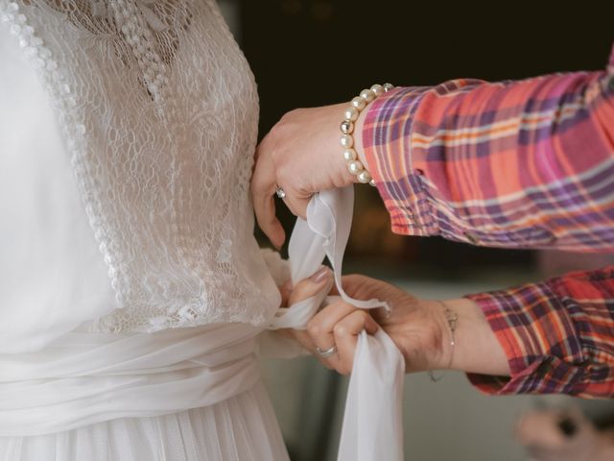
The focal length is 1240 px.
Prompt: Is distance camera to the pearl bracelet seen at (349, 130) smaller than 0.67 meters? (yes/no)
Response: No.

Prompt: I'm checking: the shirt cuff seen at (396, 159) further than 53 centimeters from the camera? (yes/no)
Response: Yes.

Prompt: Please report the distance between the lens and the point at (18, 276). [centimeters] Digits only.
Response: 84.8

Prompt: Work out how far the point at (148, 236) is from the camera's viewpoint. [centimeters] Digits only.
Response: 87.9

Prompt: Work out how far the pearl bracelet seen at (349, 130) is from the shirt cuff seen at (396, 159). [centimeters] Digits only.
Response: 5.5

